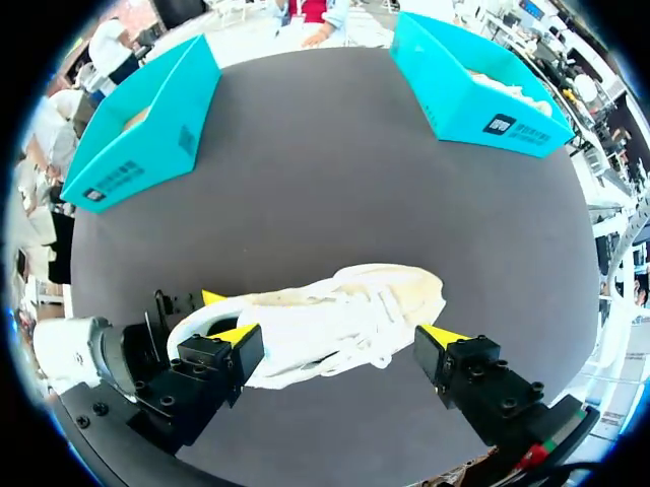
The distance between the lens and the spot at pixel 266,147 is 284 millimetres.
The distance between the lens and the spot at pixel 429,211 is 278 millimetres.
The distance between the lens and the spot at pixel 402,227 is 272 millimetres.
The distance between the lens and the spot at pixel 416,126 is 303 millimetres.
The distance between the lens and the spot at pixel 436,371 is 80 millimetres.
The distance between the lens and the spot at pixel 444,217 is 278 millimetres.
